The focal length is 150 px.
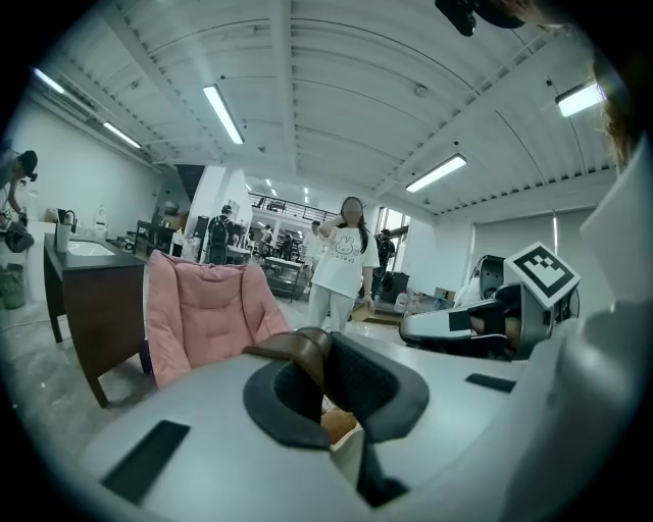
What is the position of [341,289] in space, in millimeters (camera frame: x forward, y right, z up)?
(1126, 101, -219)

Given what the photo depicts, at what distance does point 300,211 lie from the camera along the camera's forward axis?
159.37 inches

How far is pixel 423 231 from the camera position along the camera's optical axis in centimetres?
391.8

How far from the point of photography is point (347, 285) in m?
1.13

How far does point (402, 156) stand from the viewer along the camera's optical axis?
1982mm

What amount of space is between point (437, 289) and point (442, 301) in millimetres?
647

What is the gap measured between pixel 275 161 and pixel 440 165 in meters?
3.08

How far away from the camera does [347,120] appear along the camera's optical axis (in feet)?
5.26

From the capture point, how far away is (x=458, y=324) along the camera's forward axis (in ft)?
0.33

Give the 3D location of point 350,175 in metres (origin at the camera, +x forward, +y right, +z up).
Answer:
(2.990, 0.480, 1.774)

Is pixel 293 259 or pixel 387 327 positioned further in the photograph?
pixel 293 259

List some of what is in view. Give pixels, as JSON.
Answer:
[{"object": "brown strap", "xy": [296, 351]}]

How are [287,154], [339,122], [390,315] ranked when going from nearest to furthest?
[339,122]
[287,154]
[390,315]

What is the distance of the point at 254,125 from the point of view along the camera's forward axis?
6.171 ft

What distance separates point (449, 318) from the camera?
0.11 meters

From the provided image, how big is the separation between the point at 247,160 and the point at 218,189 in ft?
2.97

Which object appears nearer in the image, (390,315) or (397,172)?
(397,172)

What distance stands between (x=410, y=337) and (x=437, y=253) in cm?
421.7
